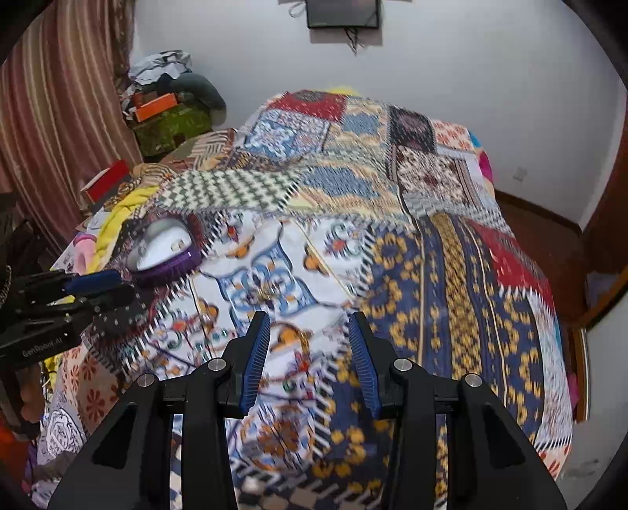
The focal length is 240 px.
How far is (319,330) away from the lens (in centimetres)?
21.7

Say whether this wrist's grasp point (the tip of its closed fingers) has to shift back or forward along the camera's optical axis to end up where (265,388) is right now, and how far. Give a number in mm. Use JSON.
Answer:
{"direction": "forward", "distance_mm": 52}

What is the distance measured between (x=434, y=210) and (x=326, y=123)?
46.6cm

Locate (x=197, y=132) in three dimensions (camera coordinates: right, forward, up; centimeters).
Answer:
(-78.4, 145.2, 91.8)

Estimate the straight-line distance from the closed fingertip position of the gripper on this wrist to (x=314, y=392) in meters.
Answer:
0.068

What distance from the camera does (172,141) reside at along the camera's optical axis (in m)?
1.284

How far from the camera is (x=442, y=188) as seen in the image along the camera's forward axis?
0.476 metres

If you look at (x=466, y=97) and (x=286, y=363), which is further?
(x=466, y=97)

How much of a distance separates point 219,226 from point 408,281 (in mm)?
244

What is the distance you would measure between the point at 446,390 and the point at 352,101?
2.773ft

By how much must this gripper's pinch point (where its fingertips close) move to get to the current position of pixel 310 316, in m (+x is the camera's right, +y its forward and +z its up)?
(0.003, 0.102, -0.018)

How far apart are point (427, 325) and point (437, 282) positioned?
0.046 metres

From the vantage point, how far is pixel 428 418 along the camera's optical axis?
5.0 cm

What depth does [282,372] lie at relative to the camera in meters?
0.192

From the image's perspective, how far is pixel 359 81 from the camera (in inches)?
43.68

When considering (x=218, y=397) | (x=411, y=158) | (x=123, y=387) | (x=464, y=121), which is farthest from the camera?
(x=464, y=121)

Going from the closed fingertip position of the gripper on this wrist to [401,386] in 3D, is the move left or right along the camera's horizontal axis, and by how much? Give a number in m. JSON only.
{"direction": "right", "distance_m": 0.031}

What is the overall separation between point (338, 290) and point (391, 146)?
499 mm

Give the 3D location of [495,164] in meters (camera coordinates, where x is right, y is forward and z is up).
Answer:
(1.237, 1.136, 0.619)

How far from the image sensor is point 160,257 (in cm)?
26.5

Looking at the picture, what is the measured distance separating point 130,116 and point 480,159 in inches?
77.60

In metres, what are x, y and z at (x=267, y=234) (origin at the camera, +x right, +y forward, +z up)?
(-0.046, 0.281, 0.030)

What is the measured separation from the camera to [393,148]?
0.563 meters

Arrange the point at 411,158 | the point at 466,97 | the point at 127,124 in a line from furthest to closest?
the point at 127,124, the point at 466,97, the point at 411,158

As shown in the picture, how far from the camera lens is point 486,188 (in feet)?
1.552

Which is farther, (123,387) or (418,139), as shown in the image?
(418,139)

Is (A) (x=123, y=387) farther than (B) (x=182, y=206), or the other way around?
(B) (x=182, y=206)
